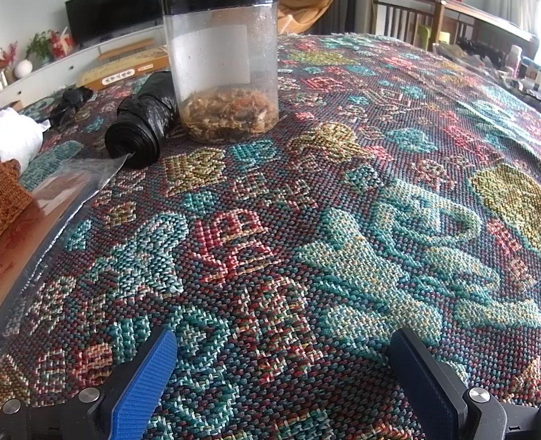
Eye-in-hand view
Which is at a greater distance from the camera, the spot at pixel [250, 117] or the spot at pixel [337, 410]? The spot at pixel [250, 117].
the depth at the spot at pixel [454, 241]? 0.143m.
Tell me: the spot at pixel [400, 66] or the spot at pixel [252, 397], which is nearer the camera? The spot at pixel [252, 397].
